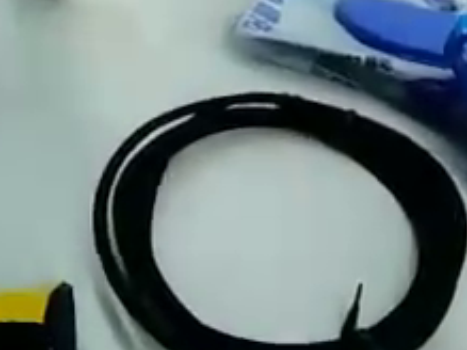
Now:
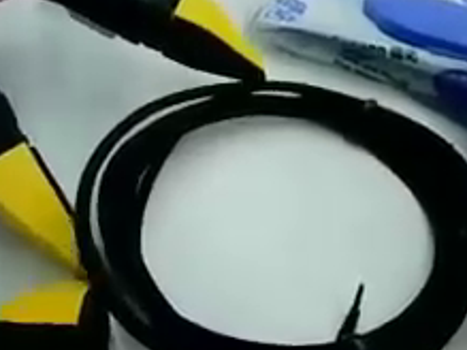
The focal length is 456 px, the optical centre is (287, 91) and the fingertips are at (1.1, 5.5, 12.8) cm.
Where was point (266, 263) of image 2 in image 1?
[268, 267]
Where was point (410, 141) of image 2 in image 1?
[391, 150]
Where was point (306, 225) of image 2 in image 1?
[299, 230]
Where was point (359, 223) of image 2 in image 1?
[345, 224]
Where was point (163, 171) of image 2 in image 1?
[161, 187]
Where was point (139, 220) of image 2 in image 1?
[148, 235]
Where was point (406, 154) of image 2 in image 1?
[387, 161]
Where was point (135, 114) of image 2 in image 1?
[132, 136]
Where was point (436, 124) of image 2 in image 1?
[411, 130]
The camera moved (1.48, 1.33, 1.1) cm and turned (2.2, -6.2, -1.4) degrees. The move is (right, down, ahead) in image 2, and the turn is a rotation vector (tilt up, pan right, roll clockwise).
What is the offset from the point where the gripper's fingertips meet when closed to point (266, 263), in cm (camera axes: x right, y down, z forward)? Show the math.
Same point in image 1: (268, 267)
Lens distortion: significant, but it mostly cancels in the depth
With the camera's turn undone = (268, 267) rotated by (-2.2, 6.2, 1.4) degrees = (313, 288)
Parallax in x = 313 - 266 = 47 px
Pixels from centre = 313 - 287 = 26 px
Depth = (focal length · move right - pixels from centre · move ahead) / parallax = (456 · 1.48 - 26 · 1.1) / 47 = (674.88 - 28.6) / 47 = 646.28 / 47 = 13.8 cm
Right of the camera ≈ -0.7 cm
Down from the camera ≈ 5.5 cm
Offset = (right, down, depth) - fingertips = (-0.7, 5.5, 13.8) - (1.1, 5.5, 12.8) = (-1.8, 0.0, 1.0) cm
If I closed now, would that point be between the fingertips? maybe
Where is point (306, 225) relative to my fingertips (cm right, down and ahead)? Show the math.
Same point in image 1: (299, 230)
Lens distortion: small
With the camera's turn undone = (299, 230) rotated by (-2.2, 6.2, 1.4) degrees = (345, 252)
Parallax in x = 345 - 306 = 39 px
Pixels from centre = 345 - 287 = 58 px
Depth = (focal length · move right - pixels from centre · move ahead) / parallax = (456 · 1.48 - 58 · 1.1) / 39 = (674.88 - 63.8) / 39 = 611.08 / 39 = 15.7 cm
Right of the camera ≈ 0.7 cm
Down from the camera ≈ 4.8 cm
Offset = (right, down, depth) - fingertips = (0.7, 4.8, 15.7) - (1.1, 5.5, 12.8) = (-0.4, -0.7, 2.9) cm
If I closed now, would that point be between the fingertips? no
